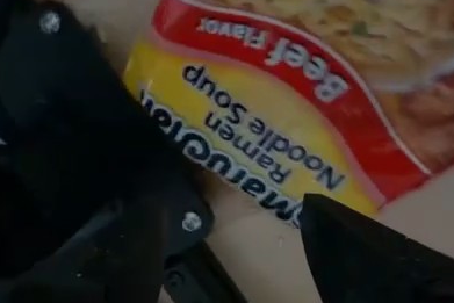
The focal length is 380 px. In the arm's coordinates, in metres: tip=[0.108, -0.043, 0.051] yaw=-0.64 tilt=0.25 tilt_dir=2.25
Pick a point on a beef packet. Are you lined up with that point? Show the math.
Beef packet: pixel (339, 83)
Going straight down, the gripper lands at: (254, 166)
Offset right in the image ~ 0.027 m
Offset up in the image ~ 0.034 m
Image right, in the arm's axes = (cos(yaw), sin(yaw)) = (cos(-0.64), sin(-0.64)) = (0.802, -0.597)
Image up, in the arm's axes = (-sin(yaw), cos(yaw)) = (0.597, 0.802)
Move = offset right * image right + offset up * image up = 0.027 * (0.802, -0.597) + 0.034 * (0.597, 0.802) = (0.042, 0.011) m
Goal = tip + move = (0.108, -0.043) + (0.042, 0.011) = (0.150, -0.032) m
Distance to move = sqrt(0.042**2 + 0.011**2) = 0.043 m
Lined up (within 0.02 m)? 0.043 >= 0.02, so no
